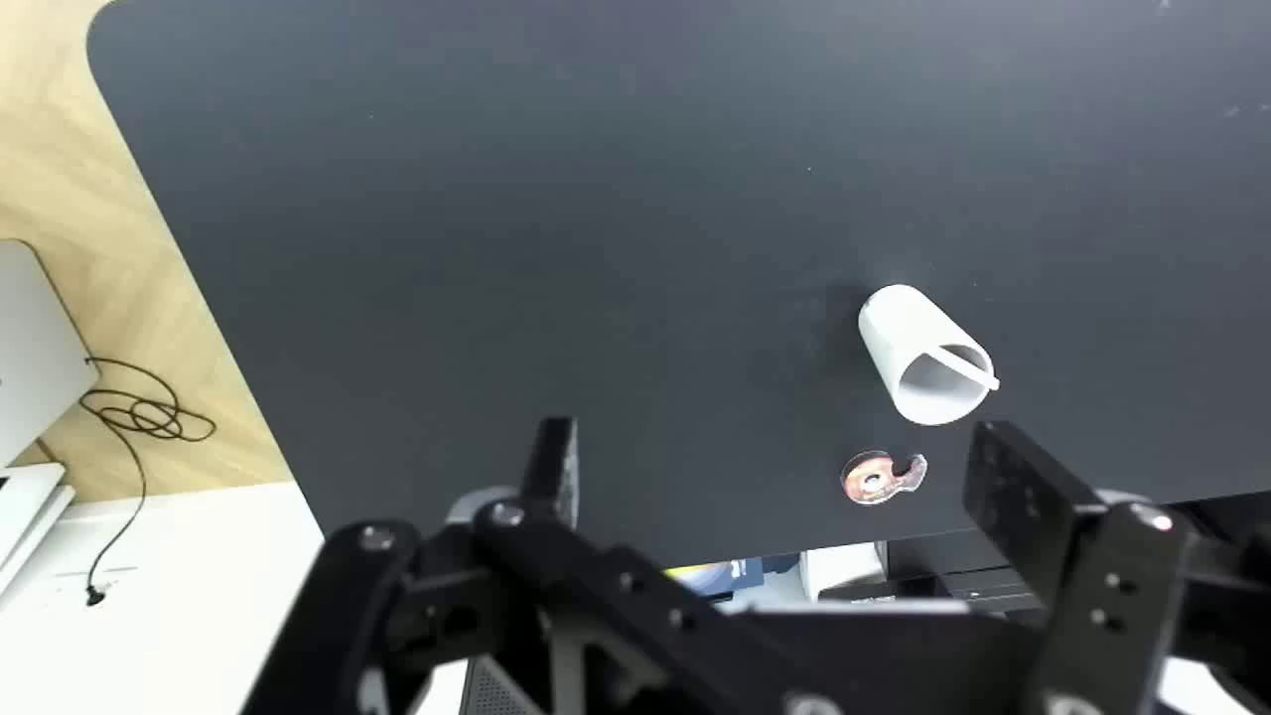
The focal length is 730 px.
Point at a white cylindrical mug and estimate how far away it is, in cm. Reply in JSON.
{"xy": [907, 326], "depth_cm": 64.3}
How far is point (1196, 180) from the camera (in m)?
0.677
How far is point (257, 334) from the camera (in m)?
0.724
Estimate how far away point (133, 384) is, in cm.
167.0
